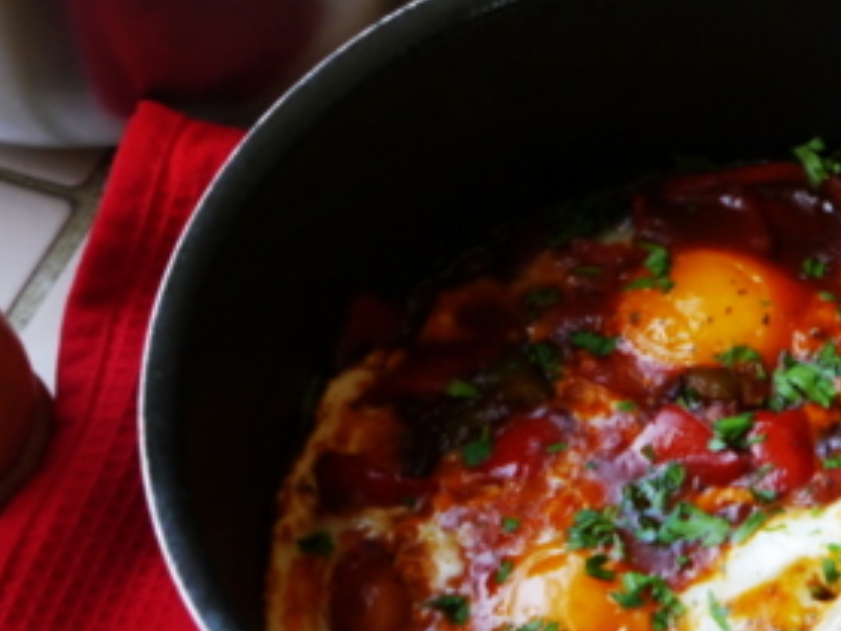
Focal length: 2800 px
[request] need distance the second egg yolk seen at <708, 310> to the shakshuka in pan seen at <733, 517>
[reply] 1.6 inches
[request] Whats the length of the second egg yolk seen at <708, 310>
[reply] 1.2 inches
